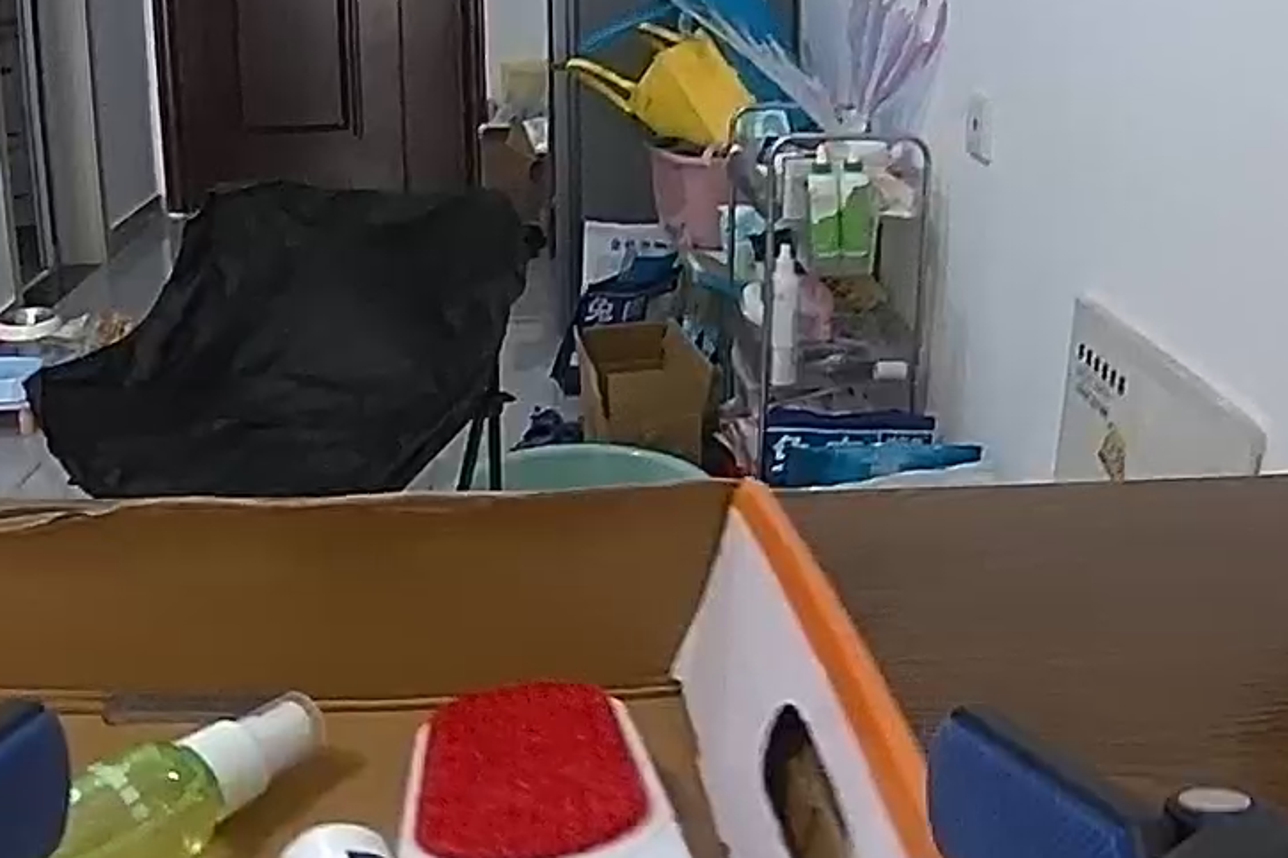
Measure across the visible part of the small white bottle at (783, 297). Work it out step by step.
Physical size ~ 23.2 cm
Edges: (779, 390), (787, 241)
Size in pixels = sqrt((787 - 779)**2 + (390 - 241)**2) = 149 px
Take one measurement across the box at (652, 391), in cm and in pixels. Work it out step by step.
Physical size ~ 22.5 cm
Edges: (581, 391), (711, 391)
Size in pixels = 711 - 581 = 130 px
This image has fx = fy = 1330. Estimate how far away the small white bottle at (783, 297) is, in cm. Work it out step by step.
Depth = focal length * physical size / size in pixels = 1330 * 23.2 / 149 = 207.1 cm
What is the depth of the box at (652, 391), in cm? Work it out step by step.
Depth = focal length * physical size / size in pixels = 1330 * 22.5 / 130 = 230.2 cm
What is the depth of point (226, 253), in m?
1.725
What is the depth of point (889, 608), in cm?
44.4
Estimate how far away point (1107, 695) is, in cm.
38.3
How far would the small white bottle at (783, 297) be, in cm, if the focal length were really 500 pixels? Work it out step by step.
Depth = focal length * physical size / size in pixels = 500 * 23.2 / 149 = 77.9 cm
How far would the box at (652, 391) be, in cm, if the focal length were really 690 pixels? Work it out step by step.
Depth = focal length * physical size / size in pixels = 690 * 22.5 / 130 = 119.4 cm
